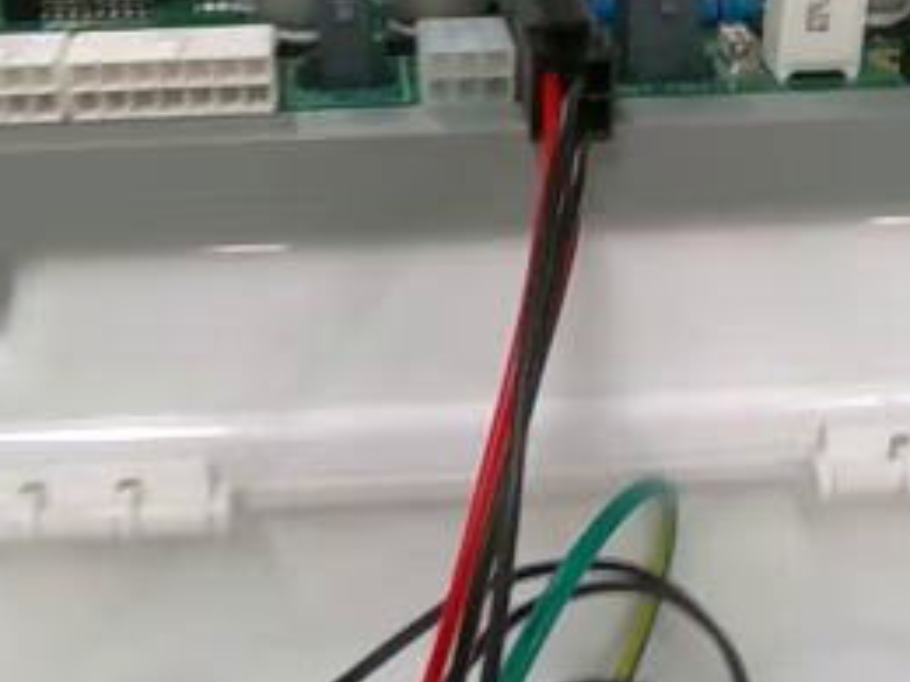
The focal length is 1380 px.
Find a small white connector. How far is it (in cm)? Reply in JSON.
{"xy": [467, 64], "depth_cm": 21.8}
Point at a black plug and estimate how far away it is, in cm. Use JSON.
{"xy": [575, 64], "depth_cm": 21.2}
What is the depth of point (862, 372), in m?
0.234
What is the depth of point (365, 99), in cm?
22.2
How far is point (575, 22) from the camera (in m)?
0.220
